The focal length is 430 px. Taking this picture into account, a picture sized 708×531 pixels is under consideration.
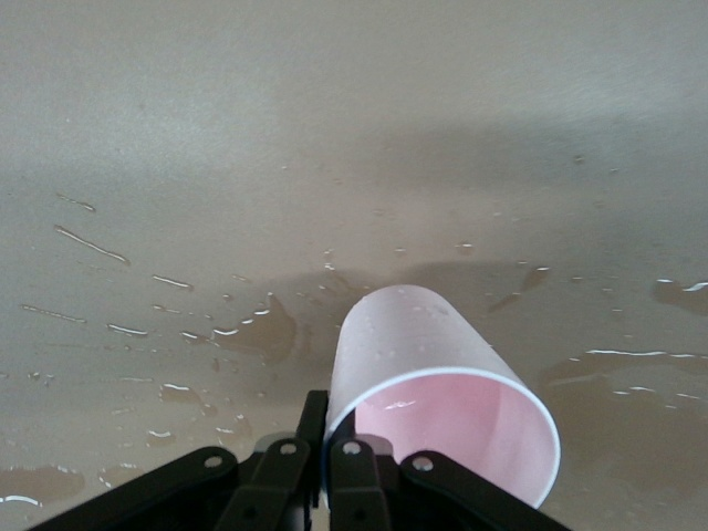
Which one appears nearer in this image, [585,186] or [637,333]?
[585,186]

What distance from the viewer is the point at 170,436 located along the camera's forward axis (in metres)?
0.277

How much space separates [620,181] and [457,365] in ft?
0.562

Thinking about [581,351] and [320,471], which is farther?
[581,351]

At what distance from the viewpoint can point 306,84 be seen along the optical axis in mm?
215

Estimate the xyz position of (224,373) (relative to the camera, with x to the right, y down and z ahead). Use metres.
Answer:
(-0.082, 0.063, 0.263)

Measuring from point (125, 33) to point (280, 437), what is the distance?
0.676ft

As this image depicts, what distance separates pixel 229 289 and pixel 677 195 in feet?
0.827

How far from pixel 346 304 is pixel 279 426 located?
0.310 ft

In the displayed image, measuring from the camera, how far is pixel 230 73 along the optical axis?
213mm

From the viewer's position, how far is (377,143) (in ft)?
0.731

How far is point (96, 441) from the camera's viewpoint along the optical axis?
27.9cm

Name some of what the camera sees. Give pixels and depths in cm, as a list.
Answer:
- cup (420, 344): 13.5 cm

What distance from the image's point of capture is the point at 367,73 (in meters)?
0.213

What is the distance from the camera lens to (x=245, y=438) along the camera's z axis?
0.277m

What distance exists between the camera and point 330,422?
0.436 feet

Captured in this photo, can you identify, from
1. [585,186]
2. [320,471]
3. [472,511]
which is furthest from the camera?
[585,186]

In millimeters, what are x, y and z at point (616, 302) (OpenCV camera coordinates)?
(151, 19, 248)
